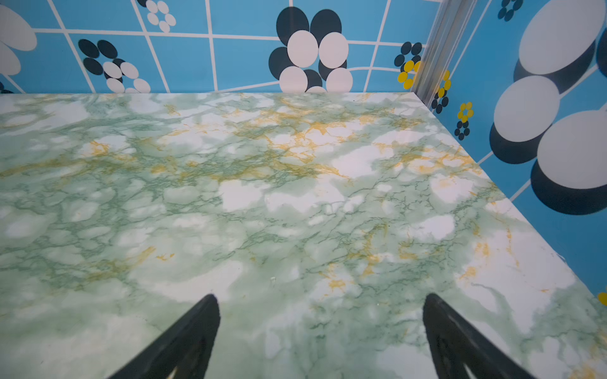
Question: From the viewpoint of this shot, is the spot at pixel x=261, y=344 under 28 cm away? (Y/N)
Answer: Y

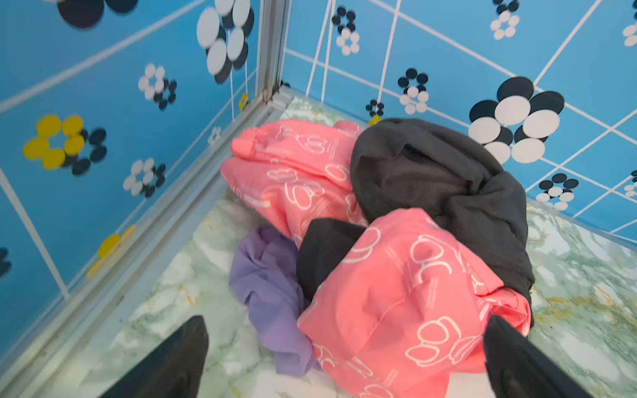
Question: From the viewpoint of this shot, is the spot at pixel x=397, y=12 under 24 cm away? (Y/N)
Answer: N

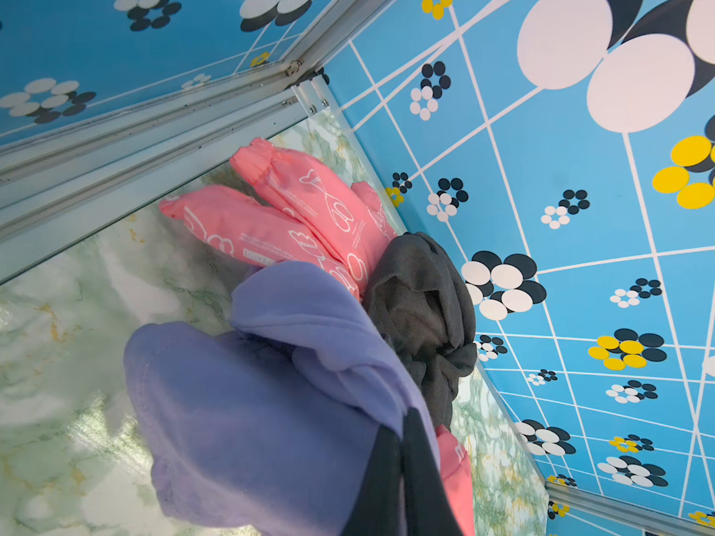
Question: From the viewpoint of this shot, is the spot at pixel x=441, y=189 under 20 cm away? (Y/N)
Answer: N

